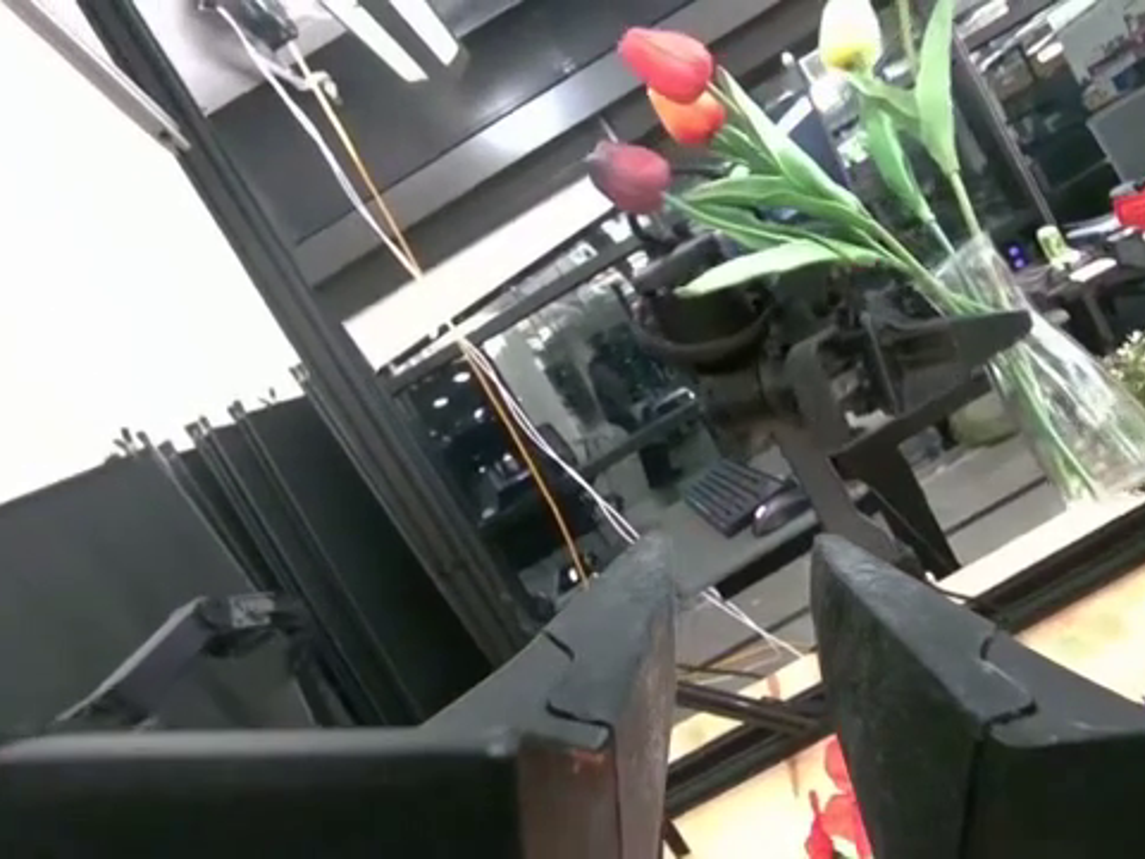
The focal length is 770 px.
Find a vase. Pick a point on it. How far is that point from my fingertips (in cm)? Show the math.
Where the fingertips would meet: pixel (755, 563), depth ~ 10.9 cm
Vase: pixel (1098, 440), depth ~ 36.7 cm
Forward = object depth - fingertip depth = 36.7 - 10.9 = 25.8 cm
Right of the fingertips ~ 18.9 cm
Down from the fingertips ~ -1.4 cm
Total distance = sqrt(forward**2 + right**2 + down**2) = sqrt(25.8**2 + 18.9**2 + (-1.4)**2) = 32.0 cm
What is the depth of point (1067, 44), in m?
3.649
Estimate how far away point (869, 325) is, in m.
0.390
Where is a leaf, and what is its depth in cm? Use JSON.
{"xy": [805, 251], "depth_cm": 42.6}
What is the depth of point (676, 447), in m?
3.718
